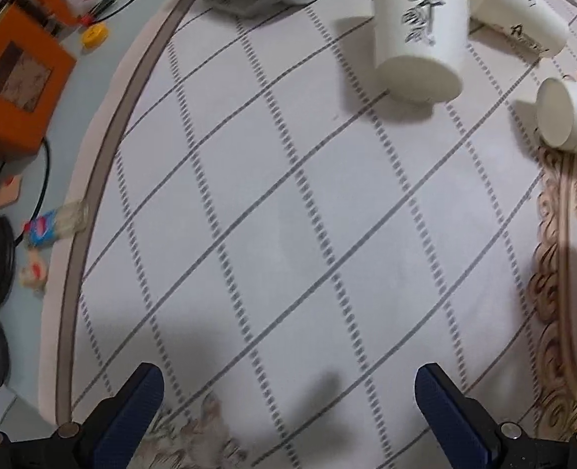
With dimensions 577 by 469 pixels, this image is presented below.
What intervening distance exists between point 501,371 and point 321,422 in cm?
11.6

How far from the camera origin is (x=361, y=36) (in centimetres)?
18.5

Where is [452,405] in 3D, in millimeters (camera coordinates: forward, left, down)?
(74, -52, 51)

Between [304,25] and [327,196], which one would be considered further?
[304,25]

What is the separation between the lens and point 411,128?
0.170 metres

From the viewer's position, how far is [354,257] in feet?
0.526

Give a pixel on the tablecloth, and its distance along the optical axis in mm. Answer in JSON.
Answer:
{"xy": [285, 216], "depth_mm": 168}

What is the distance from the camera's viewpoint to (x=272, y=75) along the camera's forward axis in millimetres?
185

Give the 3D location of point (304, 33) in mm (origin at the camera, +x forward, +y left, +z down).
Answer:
(190, -11, -149)

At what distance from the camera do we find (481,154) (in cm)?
16.3

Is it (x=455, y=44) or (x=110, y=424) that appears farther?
(x=455, y=44)

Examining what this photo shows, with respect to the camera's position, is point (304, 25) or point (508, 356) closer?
point (508, 356)

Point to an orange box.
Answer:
(5, 86)

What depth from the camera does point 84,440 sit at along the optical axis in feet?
0.178

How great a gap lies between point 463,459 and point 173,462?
6.94 inches

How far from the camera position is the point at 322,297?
0.158 meters

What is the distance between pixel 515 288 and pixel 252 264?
6.26 inches

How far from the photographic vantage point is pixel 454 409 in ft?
0.237

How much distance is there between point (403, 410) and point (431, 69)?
187 mm
